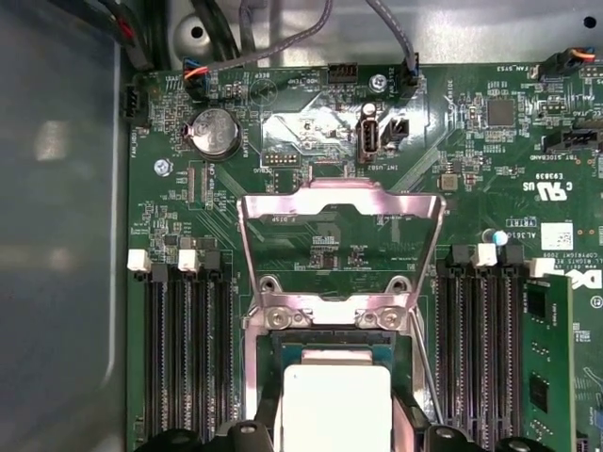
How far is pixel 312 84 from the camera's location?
0.16m

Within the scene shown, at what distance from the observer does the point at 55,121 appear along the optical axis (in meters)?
0.12

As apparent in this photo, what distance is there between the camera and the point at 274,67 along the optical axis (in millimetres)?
164

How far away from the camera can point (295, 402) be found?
0.470 ft

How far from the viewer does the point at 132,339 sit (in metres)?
0.16

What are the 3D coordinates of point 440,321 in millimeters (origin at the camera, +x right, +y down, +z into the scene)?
(58, 38, 155)

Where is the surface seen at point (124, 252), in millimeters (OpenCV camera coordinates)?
(-78, 10, 163)

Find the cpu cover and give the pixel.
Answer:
[284, 201]

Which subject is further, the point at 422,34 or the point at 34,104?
the point at 422,34

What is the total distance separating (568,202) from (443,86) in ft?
0.24

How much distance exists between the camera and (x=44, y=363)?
0.388 feet

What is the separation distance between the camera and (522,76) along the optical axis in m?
0.16

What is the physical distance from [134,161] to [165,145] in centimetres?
1.6

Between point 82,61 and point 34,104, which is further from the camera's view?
point 82,61

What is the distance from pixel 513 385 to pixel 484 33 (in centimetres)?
15.8

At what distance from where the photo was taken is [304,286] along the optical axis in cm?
16.0

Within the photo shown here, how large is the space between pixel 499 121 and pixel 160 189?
0.15 meters

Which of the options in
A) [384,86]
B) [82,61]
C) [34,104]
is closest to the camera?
[34,104]
